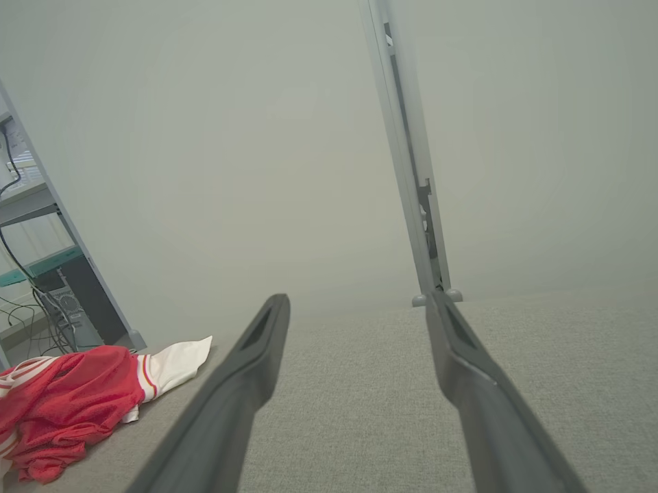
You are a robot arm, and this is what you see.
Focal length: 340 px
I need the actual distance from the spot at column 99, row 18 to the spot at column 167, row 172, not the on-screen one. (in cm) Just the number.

34.7

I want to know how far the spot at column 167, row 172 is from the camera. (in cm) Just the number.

87.3

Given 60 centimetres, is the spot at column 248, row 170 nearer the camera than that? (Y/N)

N

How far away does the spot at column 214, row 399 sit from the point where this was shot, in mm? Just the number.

68

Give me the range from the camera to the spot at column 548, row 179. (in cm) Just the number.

61.0

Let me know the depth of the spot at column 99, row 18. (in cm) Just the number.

79.3

